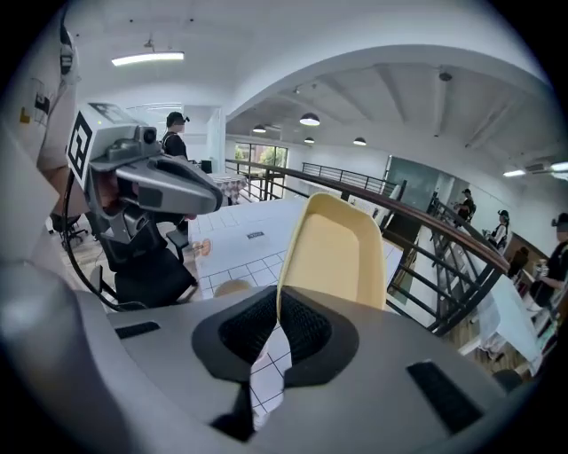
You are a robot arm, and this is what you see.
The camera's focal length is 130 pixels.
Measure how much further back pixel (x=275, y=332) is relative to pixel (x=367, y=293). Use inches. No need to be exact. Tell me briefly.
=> 6 inches.
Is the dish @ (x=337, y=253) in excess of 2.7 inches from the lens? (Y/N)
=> Y
